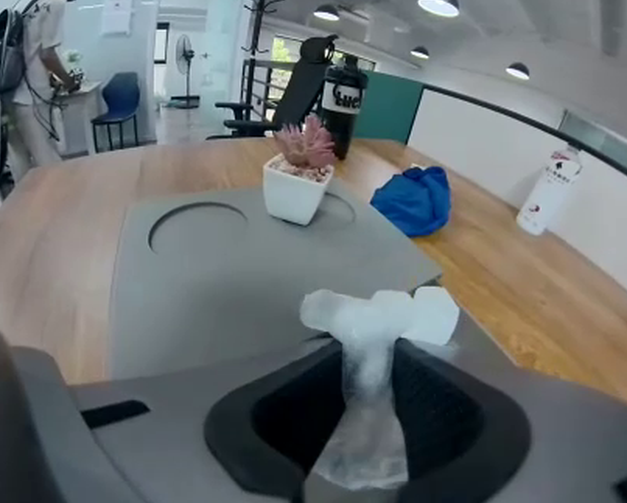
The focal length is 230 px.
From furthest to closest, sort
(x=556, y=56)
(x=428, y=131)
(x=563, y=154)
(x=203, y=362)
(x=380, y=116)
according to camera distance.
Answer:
(x=556, y=56) → (x=380, y=116) → (x=428, y=131) → (x=563, y=154) → (x=203, y=362)

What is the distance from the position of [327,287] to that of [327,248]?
0.040 metres

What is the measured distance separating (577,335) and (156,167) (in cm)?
68.5

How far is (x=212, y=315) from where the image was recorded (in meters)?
0.133

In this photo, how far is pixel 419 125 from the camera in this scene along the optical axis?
0.643 meters

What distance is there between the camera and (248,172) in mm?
390

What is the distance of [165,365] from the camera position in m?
0.108

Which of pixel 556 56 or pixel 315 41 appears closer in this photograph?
pixel 315 41

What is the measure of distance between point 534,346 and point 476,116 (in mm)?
596

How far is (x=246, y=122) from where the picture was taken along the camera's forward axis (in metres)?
0.962

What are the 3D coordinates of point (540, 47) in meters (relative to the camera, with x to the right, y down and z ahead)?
(4.584, -4.352, 2.407)

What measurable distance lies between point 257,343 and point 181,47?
19.507 feet

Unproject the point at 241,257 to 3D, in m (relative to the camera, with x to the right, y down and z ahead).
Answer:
(-0.051, 0.005, 0.171)

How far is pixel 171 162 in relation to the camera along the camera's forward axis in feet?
1.284

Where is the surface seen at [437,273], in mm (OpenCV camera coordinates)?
(103, 20, 180)

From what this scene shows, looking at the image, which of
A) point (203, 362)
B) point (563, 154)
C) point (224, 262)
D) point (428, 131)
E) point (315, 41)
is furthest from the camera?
point (315, 41)

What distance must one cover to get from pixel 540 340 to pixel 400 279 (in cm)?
19.6

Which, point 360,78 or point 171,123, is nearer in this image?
point 360,78

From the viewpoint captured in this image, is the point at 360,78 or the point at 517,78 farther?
the point at 517,78

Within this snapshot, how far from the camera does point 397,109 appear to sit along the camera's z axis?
0.748 m

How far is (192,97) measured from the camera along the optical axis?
4.631 metres

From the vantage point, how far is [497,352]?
0.137m

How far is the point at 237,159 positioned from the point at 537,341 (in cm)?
53.3
